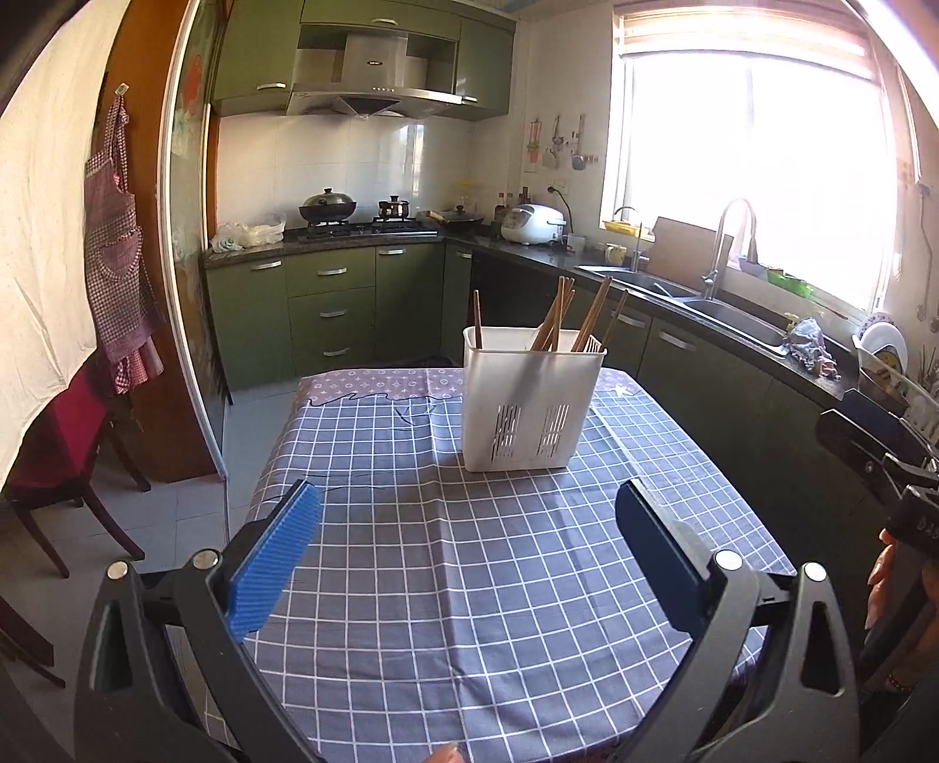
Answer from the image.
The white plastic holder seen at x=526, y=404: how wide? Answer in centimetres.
13.9
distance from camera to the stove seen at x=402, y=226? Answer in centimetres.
191.4
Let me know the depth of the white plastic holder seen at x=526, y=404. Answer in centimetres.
37.0
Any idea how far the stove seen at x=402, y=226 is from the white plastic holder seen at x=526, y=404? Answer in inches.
72.9
